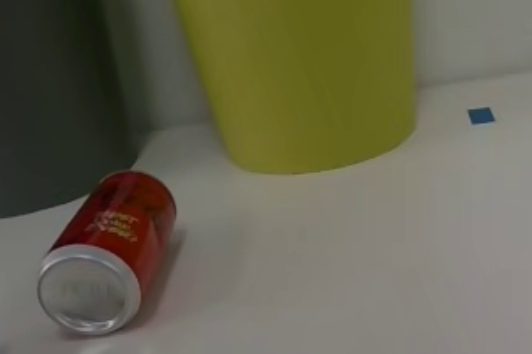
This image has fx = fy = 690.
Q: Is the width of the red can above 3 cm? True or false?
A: true
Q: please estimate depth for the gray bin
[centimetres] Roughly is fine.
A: 49
